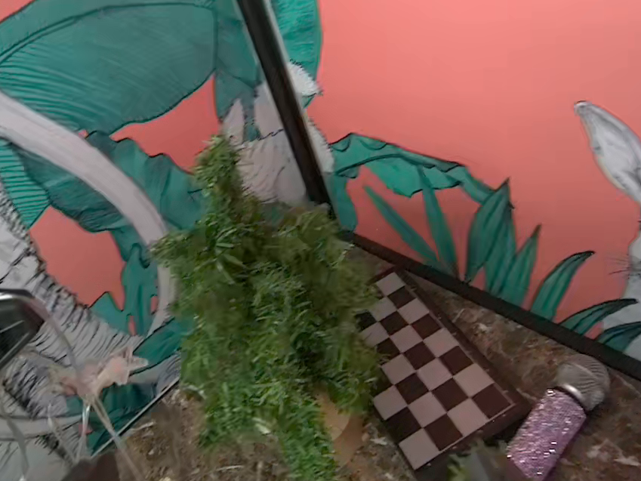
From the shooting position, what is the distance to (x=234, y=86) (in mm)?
780

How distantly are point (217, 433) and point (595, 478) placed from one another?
1.246 feet

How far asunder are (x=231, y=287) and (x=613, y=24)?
0.391 m

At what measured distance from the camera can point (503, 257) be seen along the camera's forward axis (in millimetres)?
707

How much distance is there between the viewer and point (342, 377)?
19.35 inches

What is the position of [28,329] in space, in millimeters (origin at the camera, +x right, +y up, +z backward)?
(-107, -30, -180)

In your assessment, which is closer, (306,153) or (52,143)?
(52,143)

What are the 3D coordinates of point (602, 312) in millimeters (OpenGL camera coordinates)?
(333, -77, -643)

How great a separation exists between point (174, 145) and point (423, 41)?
1.247 ft

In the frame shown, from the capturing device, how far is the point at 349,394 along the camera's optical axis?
48.4cm

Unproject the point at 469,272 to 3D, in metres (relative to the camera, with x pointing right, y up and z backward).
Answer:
(0.219, -0.042, -0.781)

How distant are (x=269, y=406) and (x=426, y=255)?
0.444 metres

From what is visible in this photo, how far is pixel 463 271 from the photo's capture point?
0.789m

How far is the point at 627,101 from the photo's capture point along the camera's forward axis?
18.61 inches

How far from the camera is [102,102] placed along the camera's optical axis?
0.646 meters

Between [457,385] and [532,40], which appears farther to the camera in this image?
[457,385]

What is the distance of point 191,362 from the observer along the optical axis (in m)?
0.505

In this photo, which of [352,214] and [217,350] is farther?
[352,214]

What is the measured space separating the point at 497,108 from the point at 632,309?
26.1 cm

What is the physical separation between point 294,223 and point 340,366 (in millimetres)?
132

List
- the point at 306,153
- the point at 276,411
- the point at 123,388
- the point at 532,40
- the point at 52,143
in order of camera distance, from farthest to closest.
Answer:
1. the point at 306,153
2. the point at 123,388
3. the point at 52,143
4. the point at 532,40
5. the point at 276,411

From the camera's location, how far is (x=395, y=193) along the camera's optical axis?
80.1cm

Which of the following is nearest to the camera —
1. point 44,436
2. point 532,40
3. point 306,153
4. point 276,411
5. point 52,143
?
point 276,411
